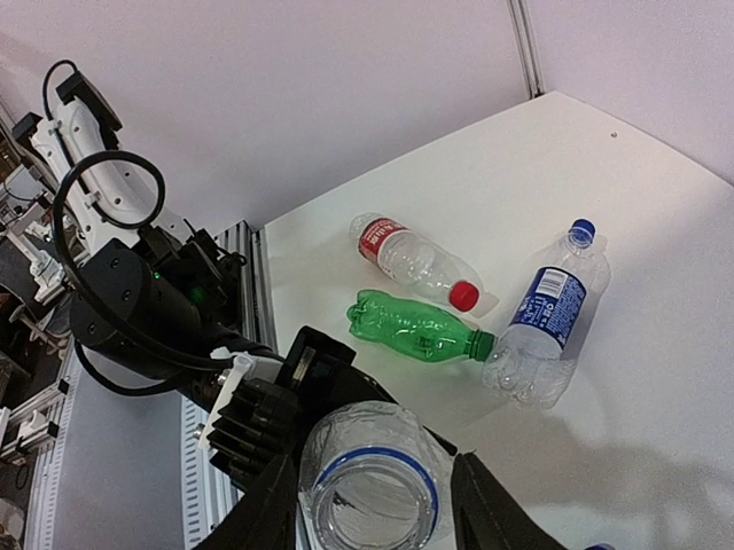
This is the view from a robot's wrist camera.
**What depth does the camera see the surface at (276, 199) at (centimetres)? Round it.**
80 cm

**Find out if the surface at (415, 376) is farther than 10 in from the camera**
Yes

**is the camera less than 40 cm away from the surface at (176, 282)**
Yes

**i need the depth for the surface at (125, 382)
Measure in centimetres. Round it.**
59 cm

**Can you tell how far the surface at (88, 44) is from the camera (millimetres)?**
483 mm

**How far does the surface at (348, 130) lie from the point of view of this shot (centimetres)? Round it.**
75 cm

